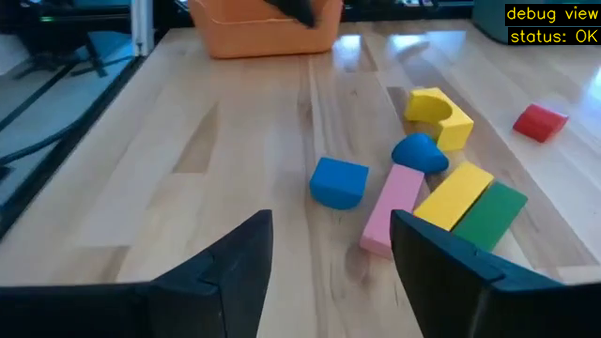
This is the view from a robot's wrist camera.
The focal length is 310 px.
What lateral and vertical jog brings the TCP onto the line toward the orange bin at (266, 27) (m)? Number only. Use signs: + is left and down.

[+0.061, -0.088]

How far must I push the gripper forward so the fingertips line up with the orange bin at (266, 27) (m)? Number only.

0.325

